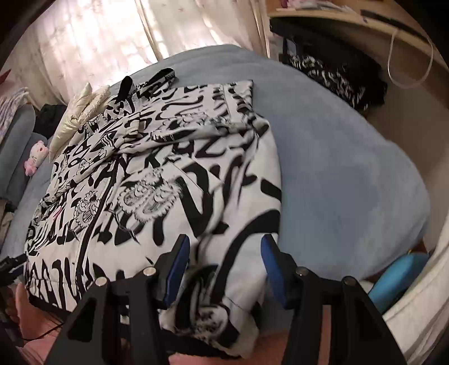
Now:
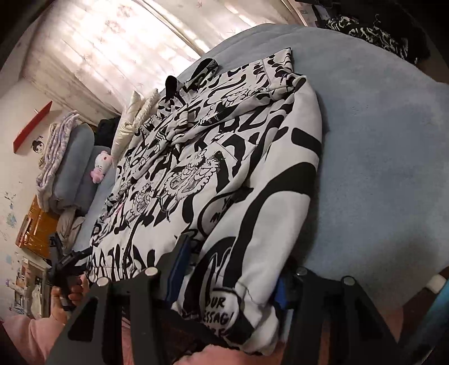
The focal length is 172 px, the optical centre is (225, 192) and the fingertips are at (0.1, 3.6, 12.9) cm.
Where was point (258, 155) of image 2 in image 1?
[227, 192]
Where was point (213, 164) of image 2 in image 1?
[175, 188]
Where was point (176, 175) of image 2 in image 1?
[128, 190]
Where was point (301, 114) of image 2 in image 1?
[267, 166]
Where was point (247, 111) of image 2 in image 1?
[203, 137]
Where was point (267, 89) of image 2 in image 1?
[228, 122]
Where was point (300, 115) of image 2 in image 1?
[266, 166]
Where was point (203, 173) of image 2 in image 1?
[165, 196]
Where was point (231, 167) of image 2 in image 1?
[197, 197]
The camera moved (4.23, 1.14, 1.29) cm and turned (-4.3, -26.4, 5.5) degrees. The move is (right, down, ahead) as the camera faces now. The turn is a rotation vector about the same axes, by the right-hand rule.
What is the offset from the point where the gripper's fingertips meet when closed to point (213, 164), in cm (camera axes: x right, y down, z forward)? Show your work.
Match in image 1: (175, 188)
Lens distortion: small
With the camera's turn undone = (175, 188) rotated by (4.3, 26.4, -5.5) degrees = (255, 176)
Shift in x = 255 − 213 = 42 px
Pixels from centre = 255 − 225 = 30 px
Depth = (focal length × move right − pixels from centre × move ahead) ÷ shift = (172 × 4.23 − 30 × 1.29) ÷ 42 = (727.56 − 38.7) ÷ 42 = 688.86 ÷ 42 = 16.4 cm
Right of the camera = (x − centre x) × depth ÷ focal length = (213 − 225) × 16.4 ÷ 172 = -1.1 cm
Down from the camera = (y − centre y) × depth ÷ focal length = (164 − 192) × 16.4 ÷ 172 = -2.7 cm
Offset = (right, down, depth) − fingertips = (-1.1, -2.7, 16.4) − (0.1, 3.6, 12.9) = (-1.2, -6.3, 3.5) cm
Would closing now pinch that exact spot? no
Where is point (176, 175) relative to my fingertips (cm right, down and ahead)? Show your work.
Match in image 1: (128, 190)
Lens distortion: too large to triangulate
Estimated depth ≈ 23.4 cm
Right of the camera ≈ -6.9 cm
Down from the camera ≈ -2.4 cm
Offset = (right, down, depth) − fingertips = (-6.9, -2.4, 23.4) − (0.1, 3.6, 12.9) = (-7.0, -6.0, 10.5) cm
Would closing now pinch that exact spot? no
